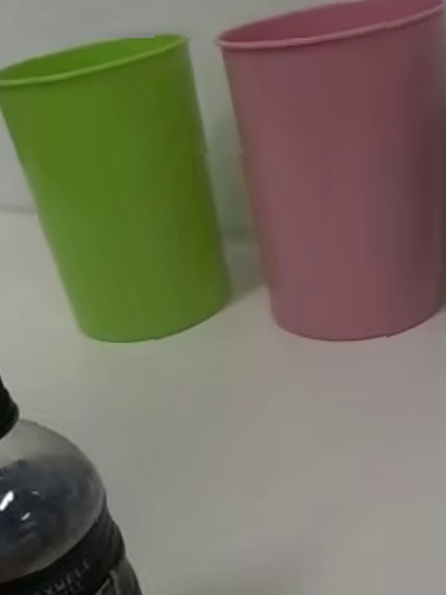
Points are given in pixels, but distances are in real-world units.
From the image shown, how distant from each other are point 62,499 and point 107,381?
32.9 centimetres

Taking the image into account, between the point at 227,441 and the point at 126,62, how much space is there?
0.902 ft

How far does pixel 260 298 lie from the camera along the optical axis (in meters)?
0.65

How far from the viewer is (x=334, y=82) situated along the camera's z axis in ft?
1.54

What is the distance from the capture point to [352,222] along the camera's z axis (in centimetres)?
51.5

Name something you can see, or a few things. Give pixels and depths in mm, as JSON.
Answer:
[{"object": "bottle", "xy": [37, 585], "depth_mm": 233}]

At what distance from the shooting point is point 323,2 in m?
0.62

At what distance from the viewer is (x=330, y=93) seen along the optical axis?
47.4cm

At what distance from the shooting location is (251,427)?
47.9cm

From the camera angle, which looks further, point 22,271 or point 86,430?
point 22,271

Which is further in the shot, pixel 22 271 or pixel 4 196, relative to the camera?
pixel 4 196

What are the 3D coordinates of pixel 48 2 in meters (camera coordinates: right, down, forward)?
(-0.185, -0.309, 0.799)

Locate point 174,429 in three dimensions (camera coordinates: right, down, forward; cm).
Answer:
(-3.4, 9.2, 49.3)

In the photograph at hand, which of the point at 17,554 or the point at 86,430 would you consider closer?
the point at 17,554

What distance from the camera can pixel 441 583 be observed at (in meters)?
0.33

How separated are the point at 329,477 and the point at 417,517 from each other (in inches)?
2.42

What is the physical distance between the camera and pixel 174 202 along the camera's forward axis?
586 millimetres

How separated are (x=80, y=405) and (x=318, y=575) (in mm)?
253
